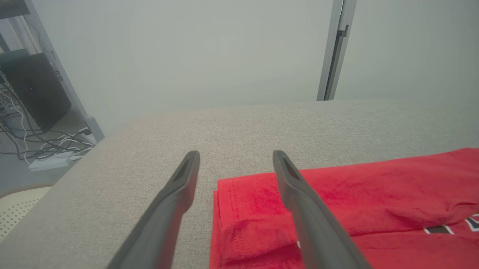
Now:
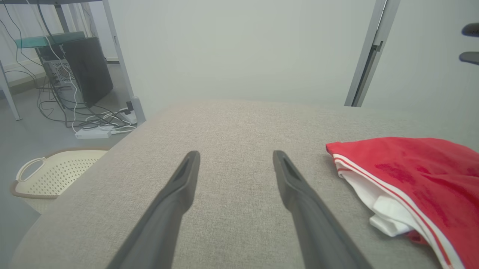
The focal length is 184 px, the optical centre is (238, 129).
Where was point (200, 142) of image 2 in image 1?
[145, 179]
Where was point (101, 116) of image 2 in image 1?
[58, 141]
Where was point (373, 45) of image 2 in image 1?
[339, 30]
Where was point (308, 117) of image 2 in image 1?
[279, 123]
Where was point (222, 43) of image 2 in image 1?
[177, 45]
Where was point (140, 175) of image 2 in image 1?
[59, 245]
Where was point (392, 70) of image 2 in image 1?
[361, 55]
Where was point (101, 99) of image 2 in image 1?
[59, 121]
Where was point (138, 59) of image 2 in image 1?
[84, 73]
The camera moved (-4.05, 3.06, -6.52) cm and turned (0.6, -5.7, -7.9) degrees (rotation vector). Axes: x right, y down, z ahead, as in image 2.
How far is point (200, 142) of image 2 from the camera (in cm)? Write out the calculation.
Same point in image 1: (145, 179)
Lens distortion: small
Corrected for the turn = (145, 179) rotated by (-0.6, 5.7, 7.9) degrees = (161, 167)
Disparity in x = 161 - 200 = -39 px
Pixels from centre = 161 - 238 = -77 px
Depth = (focal length × move right - pixels from centre × move ahead) / disparity = (184 × (-4.05) - (-77) × (-6.52)) / (-39) = (-745.2 - 502.04) / (-39) = -1247.24 / (-39) = 32.0 cm
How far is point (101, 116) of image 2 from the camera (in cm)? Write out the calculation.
Same point in image 1: (58, 141)
Lens distortion: too large to triangulate
Depth ≈ 125.5 cm
